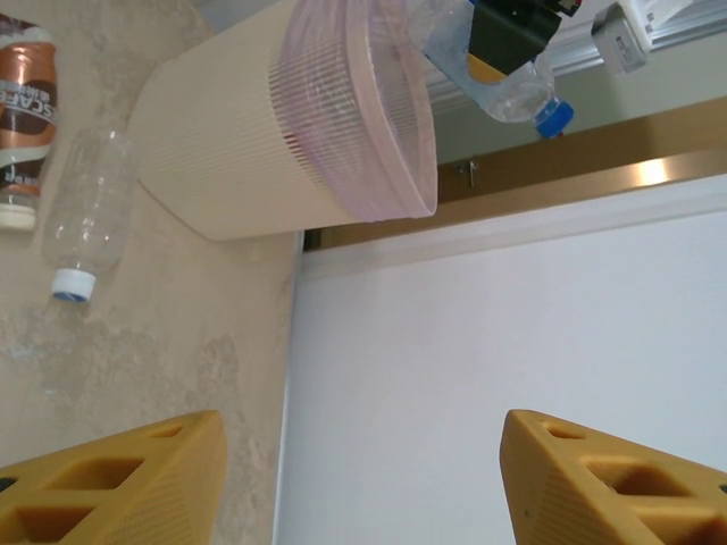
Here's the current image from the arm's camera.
Q: Which side edge, right or left, could the white cap located at (74, 284) reach with the shorter sideways trip?
A: left
Q: Is the strip of image to the left of the white cap located at (74, 284) wider than the strip to its right?
A: no
